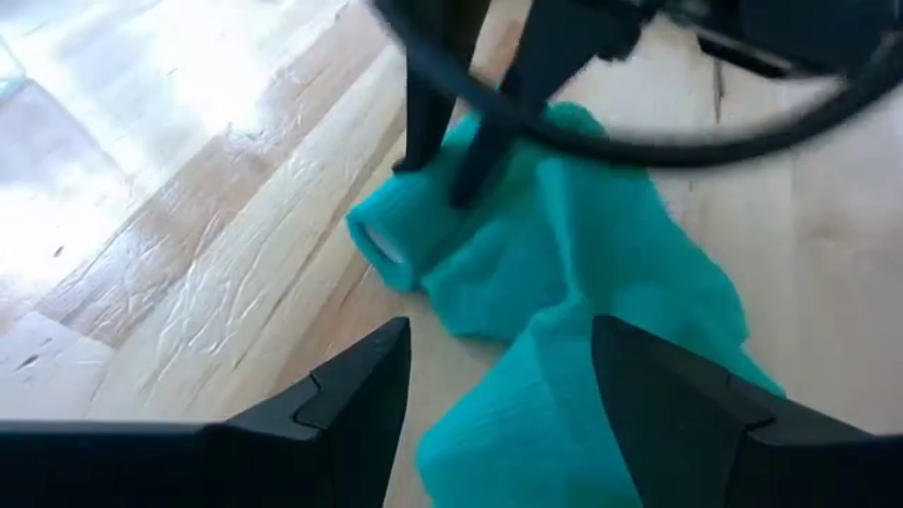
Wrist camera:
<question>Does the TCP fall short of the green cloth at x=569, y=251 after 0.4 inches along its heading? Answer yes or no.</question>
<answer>Yes</answer>
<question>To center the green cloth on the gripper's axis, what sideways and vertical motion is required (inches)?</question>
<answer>Right 0.9 inches, then up 0.5 inches</answer>
